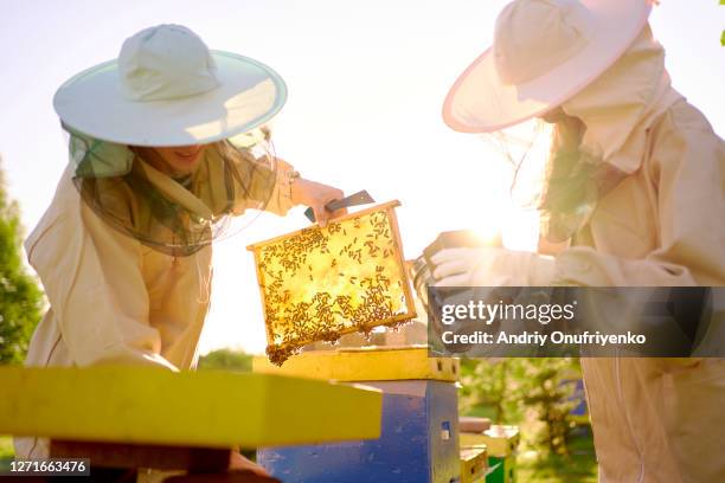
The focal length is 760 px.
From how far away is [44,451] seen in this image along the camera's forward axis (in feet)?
6.98

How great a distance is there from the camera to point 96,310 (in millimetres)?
2010

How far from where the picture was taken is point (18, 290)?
91.7ft

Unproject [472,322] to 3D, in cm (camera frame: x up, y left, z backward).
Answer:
(-25, -33, -230)

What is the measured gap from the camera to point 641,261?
2094 millimetres

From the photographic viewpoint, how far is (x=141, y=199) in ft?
7.52

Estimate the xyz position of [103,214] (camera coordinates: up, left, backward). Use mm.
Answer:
(76, 734, -2160)

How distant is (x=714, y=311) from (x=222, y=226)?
1.52m

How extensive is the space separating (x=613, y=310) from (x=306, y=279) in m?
1.32

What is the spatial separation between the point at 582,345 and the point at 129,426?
150cm

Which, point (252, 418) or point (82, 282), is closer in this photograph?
point (252, 418)

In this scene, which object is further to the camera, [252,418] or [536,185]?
[536,185]

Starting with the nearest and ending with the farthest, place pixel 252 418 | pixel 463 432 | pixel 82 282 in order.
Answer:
pixel 252 418 < pixel 82 282 < pixel 463 432

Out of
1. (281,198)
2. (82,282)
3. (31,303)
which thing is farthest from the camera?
(31,303)

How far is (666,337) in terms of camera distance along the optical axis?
219cm

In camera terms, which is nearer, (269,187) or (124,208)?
(124,208)

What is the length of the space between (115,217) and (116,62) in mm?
680

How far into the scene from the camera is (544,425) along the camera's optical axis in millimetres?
10828

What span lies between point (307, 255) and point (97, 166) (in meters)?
1.08

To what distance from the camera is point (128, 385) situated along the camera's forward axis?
4.77ft

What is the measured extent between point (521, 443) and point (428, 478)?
30.6 feet

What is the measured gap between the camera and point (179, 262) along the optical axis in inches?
97.3

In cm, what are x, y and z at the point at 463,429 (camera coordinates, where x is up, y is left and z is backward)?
(-117, -63, -475)
